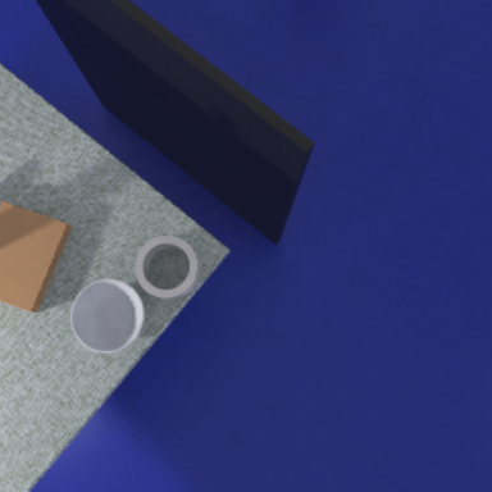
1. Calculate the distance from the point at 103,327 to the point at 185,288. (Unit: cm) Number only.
15.7
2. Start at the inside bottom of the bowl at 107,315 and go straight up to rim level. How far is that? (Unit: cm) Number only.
3.9
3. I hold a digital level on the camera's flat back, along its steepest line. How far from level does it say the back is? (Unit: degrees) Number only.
9
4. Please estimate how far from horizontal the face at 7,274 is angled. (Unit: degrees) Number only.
0
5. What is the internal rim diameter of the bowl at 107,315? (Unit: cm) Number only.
11.2
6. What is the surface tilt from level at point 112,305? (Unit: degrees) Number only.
1
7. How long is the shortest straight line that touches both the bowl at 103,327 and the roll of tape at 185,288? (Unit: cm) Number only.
1.2
